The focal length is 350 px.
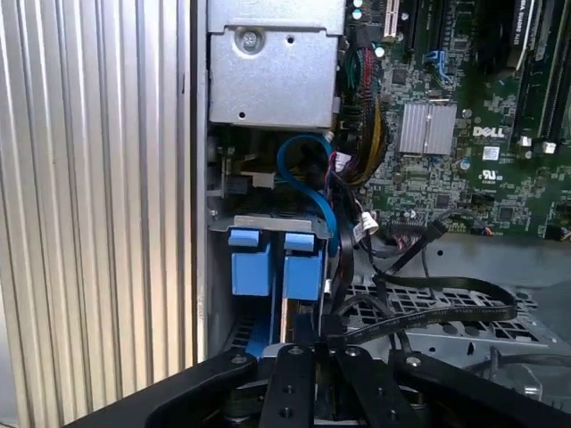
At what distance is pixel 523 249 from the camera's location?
33.7 centimetres

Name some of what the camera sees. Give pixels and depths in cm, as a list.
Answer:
- blue brackets [252, 273]: 20.5 cm

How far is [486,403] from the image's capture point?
8.2 cm

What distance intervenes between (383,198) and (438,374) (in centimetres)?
24.2

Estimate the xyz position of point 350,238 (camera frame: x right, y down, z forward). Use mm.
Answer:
(42, 14, 234)

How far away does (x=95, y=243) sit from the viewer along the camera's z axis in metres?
0.380

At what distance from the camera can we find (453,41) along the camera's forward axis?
0.954 feet

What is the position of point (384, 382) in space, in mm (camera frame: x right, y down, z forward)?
(26, 44, 93)

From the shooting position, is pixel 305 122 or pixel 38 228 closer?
pixel 305 122

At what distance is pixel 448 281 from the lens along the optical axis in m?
0.332

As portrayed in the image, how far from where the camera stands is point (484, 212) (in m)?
0.320

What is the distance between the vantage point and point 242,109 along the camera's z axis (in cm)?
17.8

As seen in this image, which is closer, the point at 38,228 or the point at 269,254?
the point at 269,254

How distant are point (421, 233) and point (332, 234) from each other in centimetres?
12.9

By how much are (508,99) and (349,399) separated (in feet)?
1.005

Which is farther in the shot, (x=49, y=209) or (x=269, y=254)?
(x=49, y=209)

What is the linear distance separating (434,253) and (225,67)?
0.269m

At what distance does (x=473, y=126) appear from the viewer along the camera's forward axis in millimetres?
305
